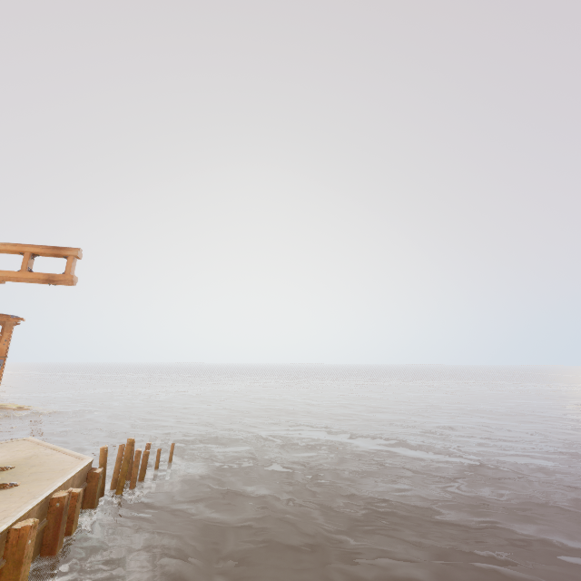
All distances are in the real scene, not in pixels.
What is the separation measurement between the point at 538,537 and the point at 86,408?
45301 mm

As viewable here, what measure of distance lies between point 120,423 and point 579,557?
33.3 metres

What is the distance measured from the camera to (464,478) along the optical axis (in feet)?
51.5

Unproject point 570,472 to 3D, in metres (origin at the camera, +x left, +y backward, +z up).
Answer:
(-16.12, -16.72, -10.48)

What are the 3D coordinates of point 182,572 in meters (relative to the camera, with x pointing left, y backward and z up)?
(3.19, -8.62, -8.36)

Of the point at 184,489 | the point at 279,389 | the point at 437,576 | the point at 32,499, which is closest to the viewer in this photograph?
the point at 32,499

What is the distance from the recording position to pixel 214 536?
10367 millimetres

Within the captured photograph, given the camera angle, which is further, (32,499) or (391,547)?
(391,547)

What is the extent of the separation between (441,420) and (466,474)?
16921 millimetres

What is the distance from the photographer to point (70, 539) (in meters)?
8.74

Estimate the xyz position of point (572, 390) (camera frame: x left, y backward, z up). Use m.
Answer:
(-65.56, -67.56, -23.33)

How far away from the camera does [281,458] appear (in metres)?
18.8

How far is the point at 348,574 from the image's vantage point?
8.58m

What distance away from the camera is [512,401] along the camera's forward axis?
47.6m

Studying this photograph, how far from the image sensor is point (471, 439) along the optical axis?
23.7 meters

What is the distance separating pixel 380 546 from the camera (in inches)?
390

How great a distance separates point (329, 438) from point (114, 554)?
57.5ft

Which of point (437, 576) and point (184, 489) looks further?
point (184, 489)

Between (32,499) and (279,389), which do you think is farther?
(279,389)

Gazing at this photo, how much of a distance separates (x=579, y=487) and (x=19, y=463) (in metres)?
25.1

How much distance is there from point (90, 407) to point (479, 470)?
4456cm

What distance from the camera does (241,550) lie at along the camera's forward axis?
962 centimetres

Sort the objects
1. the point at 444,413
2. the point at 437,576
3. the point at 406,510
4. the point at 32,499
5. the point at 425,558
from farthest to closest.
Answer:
the point at 444,413
the point at 406,510
the point at 425,558
the point at 437,576
the point at 32,499
